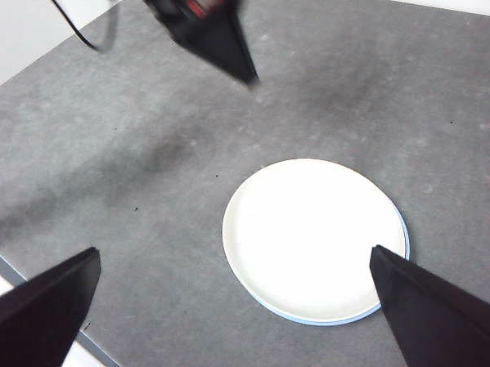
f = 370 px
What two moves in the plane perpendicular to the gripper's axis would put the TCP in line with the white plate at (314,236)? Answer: To line the gripper up with the white plate at (314,236) in its own frame, it should move 9.6 cm to the right and 16.5 cm down.
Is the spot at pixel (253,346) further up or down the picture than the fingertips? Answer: In the picture, the spot at pixel (253,346) appears further down.
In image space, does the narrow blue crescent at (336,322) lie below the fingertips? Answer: Yes.
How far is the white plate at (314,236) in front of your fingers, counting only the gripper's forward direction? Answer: Estimated 28.2 cm.
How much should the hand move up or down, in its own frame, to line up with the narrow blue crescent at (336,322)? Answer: The up/down offset of the narrow blue crescent at (336,322) from the tool axis, in the tool frame, is 20.5 cm down.
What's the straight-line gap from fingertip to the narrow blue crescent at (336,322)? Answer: The narrow blue crescent at (336,322) is 29.4 cm away.
